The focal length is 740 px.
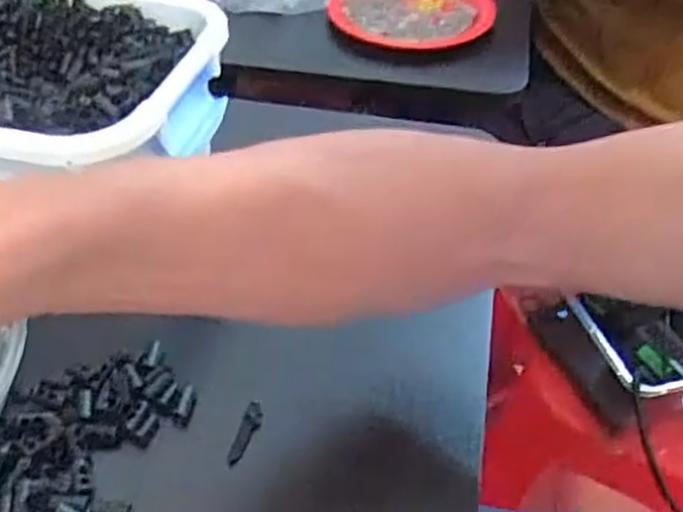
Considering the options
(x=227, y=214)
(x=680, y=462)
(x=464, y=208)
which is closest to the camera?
(x=227, y=214)

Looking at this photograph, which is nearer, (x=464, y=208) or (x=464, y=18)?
(x=464, y=208)

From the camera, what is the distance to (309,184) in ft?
0.937

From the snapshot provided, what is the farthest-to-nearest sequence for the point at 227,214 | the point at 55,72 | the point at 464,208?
the point at 55,72
the point at 464,208
the point at 227,214

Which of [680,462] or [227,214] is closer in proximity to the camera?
[227,214]

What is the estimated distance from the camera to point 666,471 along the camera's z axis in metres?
0.721

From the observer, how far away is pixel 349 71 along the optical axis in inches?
26.79

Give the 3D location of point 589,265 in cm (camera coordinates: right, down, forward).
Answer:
(11.2, 0.4, 33.5)

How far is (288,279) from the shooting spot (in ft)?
0.969

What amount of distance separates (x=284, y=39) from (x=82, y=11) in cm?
25.4

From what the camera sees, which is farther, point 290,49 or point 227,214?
point 290,49

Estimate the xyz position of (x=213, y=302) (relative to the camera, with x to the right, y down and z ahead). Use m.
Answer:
(-0.049, 0.017, 0.284)

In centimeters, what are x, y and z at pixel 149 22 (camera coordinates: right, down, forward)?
(-13.6, -16.5, 51.1)

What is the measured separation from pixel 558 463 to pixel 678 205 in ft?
1.807

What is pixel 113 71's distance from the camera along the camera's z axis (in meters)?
0.461

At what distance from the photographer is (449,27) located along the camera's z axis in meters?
0.738

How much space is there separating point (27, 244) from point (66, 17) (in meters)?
0.364

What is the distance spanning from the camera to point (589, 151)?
341 mm

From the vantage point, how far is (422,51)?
70.0 cm

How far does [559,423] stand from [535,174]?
52.8 centimetres

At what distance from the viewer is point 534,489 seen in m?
0.819

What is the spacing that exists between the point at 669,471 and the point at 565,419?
0.104m
